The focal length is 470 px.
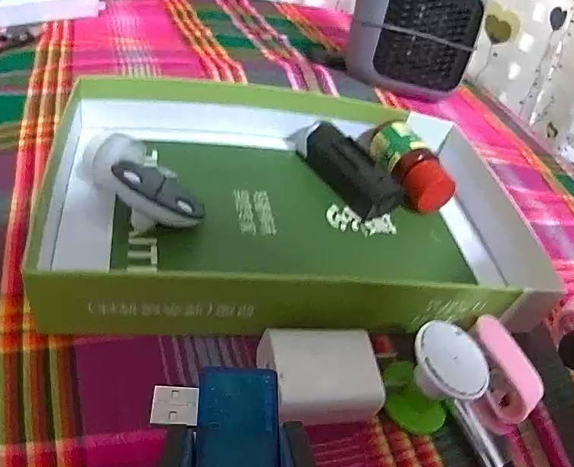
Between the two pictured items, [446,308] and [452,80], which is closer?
[446,308]

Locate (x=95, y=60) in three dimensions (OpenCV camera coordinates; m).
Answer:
(-0.141, -0.139, 0.322)

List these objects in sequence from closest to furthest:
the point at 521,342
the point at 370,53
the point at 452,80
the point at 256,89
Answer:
1. the point at 521,342
2. the point at 256,89
3. the point at 370,53
4. the point at 452,80

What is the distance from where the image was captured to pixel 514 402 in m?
0.177

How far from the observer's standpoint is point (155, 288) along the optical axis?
14.7 cm

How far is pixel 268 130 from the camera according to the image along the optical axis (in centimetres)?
27.9

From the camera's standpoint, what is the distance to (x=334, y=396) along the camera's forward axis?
14.9 centimetres

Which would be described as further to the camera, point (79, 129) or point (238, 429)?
point (79, 129)

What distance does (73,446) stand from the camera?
5.06 inches

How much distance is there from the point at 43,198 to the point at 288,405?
118 millimetres

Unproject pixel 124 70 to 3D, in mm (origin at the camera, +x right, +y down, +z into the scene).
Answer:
(-113, -123, 314)

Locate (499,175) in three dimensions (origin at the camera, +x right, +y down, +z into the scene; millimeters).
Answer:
(173, -52, 353)

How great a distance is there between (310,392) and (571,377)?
16.7 cm

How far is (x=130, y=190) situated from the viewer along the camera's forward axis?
0.182 m

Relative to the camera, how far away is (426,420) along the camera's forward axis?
167 millimetres

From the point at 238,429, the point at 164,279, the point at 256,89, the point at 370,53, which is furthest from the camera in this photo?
the point at 370,53

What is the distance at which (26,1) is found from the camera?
0.359 metres

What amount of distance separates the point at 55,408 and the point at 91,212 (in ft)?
0.319

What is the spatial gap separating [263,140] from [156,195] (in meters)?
0.107

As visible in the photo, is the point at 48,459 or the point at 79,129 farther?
the point at 79,129

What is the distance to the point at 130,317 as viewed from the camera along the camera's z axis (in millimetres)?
156

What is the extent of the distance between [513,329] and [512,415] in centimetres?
5.6

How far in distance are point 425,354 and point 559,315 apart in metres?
0.093
